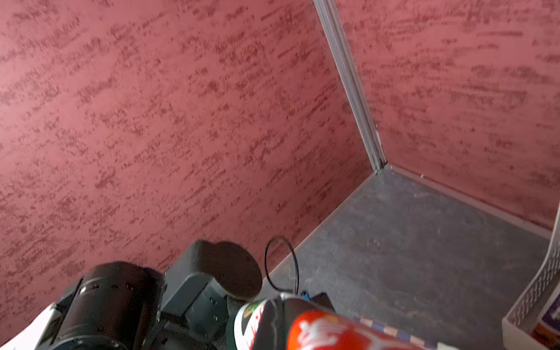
When you look at this picture and think about how far things are from the camera, which would you say is nearer, the surface at (x=194, y=124) or the surface at (x=285, y=263)?
the surface at (x=194, y=124)
How far from the surface at (x=463, y=247) is the surface at (x=155, y=196), in mm?
673mm
Camera-to-surface at (x=100, y=81) range, in mm?
511mm
Say which is more distant from the camera: the surface at (x=271, y=70) or the surface at (x=78, y=121).
the surface at (x=271, y=70)
I'd like the distance from the camera to the surface at (x=155, y=196). Use mm.
632mm
The surface at (x=463, y=247) — depth, in mm?
616mm
What distance is there between the surface at (x=194, y=124) and the surface at (x=285, y=263), in mm?
438mm
